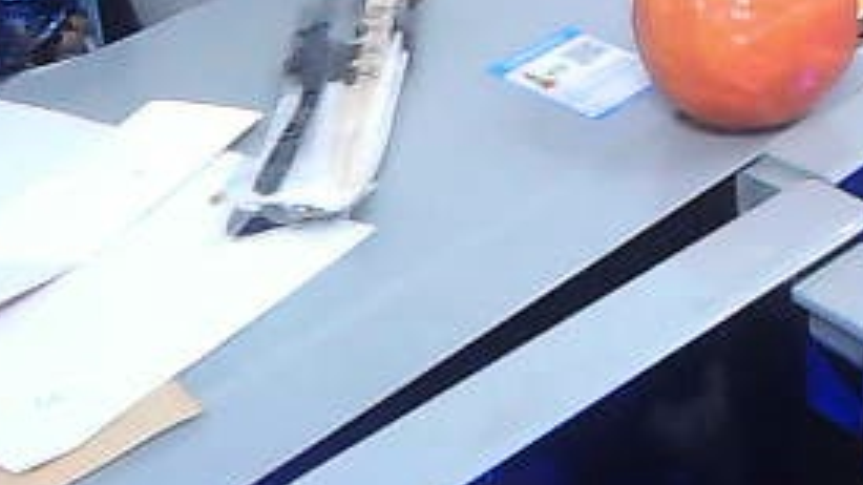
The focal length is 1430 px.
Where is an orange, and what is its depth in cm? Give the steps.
Position in the image: (744, 14)
Endpoints: (631, 14), (861, 14)
Size in the image = 861 - 631 = 230 px
True size ≈ 7.5 cm
Depth = focal length * true size / size in the image = 1430 * 7.5 / 230 = 46.6 cm
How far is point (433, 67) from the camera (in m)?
0.561
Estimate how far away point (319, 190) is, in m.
0.480
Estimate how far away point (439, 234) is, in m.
0.463
